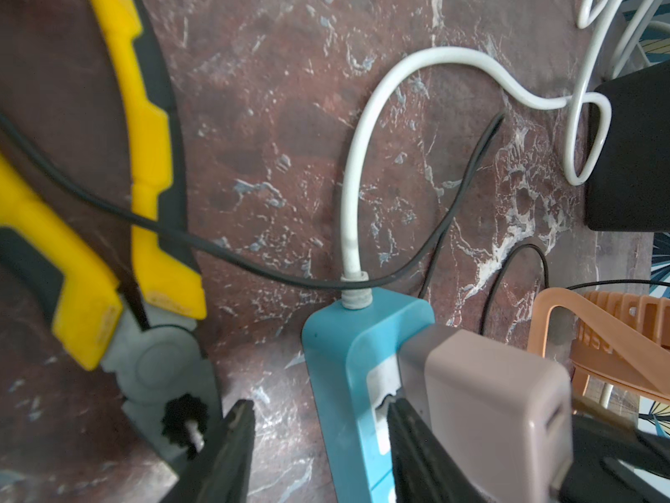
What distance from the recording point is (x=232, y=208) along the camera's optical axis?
0.101m

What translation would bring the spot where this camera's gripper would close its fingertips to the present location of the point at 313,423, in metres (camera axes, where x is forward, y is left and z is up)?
(0.032, 0.005, -0.022)

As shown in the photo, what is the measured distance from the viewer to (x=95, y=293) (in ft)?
0.219

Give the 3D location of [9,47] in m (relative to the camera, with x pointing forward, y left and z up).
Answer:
(0.067, 0.083, 0.049)

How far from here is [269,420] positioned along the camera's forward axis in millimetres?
114

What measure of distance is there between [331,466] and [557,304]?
0.224m

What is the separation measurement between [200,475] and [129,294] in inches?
1.96

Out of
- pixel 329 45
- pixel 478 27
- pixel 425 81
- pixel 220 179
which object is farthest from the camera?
pixel 478 27

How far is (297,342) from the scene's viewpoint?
0.120m

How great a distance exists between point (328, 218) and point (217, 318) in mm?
60

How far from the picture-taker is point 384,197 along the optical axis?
14.6 cm

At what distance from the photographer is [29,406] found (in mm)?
72

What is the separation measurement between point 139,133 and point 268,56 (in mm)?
58

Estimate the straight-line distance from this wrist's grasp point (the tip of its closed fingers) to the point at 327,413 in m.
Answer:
0.025

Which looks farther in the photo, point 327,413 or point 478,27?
point 478,27

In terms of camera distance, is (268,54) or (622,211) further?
(622,211)

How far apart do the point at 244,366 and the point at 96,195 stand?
7.2 cm

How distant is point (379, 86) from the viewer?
0.136 m

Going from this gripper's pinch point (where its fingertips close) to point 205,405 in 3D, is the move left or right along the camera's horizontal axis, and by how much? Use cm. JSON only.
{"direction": "left", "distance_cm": 3.5}

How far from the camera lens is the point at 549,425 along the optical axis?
8.0 centimetres

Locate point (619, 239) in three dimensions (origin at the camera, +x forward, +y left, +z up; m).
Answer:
(0.411, -0.392, 0.015)

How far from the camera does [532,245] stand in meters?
0.236

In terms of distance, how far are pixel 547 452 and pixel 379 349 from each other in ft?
0.168

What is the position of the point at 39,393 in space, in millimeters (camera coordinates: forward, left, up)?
(73, 82, -37)

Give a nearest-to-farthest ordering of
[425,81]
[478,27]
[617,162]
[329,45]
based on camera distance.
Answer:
[329,45], [425,81], [478,27], [617,162]

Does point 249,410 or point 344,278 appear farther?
point 344,278

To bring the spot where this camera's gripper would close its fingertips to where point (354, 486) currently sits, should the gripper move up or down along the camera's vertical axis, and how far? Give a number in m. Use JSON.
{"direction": "down", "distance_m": 0.039}
